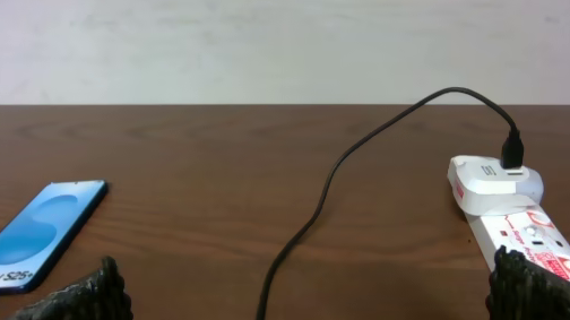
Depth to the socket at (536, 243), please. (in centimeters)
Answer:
About 27.9 cm.
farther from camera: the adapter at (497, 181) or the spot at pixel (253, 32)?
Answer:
The spot at pixel (253, 32).
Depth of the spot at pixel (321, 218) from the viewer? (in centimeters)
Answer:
About 36.9 cm.
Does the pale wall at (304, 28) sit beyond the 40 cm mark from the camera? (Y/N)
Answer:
Y.
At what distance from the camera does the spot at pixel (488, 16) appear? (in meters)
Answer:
About 0.516 m.
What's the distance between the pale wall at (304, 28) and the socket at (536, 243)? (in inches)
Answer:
About 16.7 in.
